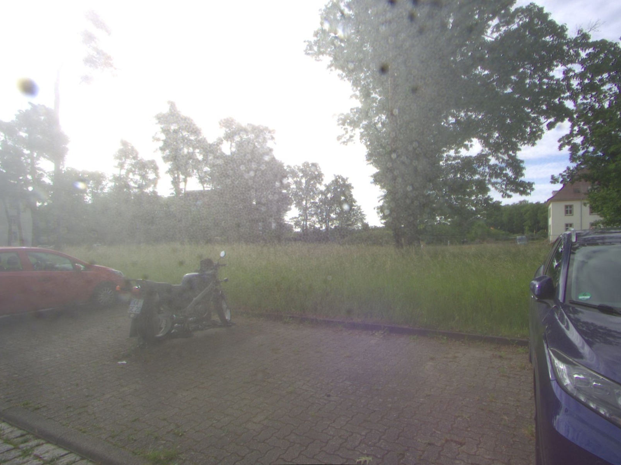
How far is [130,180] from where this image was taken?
76626 millimetres

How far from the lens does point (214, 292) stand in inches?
256

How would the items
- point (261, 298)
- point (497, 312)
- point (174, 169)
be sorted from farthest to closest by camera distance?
point (174, 169)
point (261, 298)
point (497, 312)

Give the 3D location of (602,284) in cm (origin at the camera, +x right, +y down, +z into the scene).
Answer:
(310, 54, 400)

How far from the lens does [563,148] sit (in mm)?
44785

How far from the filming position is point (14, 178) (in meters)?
72.5

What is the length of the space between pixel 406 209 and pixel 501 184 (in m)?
10.3

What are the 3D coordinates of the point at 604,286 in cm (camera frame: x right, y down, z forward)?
(266, 47, 341)

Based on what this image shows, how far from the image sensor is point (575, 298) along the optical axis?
2566mm

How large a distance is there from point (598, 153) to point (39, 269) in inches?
2130

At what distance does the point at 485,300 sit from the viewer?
20.6 ft

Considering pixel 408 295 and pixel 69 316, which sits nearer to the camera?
pixel 408 295

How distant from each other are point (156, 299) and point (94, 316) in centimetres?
348

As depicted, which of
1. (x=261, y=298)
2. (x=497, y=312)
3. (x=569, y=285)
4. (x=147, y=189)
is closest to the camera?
(x=569, y=285)

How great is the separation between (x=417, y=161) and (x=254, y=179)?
44.4 metres

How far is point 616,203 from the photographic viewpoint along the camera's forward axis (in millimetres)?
36828

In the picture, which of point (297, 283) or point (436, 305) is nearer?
point (436, 305)

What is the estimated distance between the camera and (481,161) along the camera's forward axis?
26.1m

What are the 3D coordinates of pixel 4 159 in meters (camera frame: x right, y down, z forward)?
(-56.66, -13.05, 71.74)

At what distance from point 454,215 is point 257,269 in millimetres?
19672

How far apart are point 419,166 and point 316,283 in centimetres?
1510

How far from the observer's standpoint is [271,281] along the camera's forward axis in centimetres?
847

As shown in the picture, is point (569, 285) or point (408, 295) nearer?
point (569, 285)
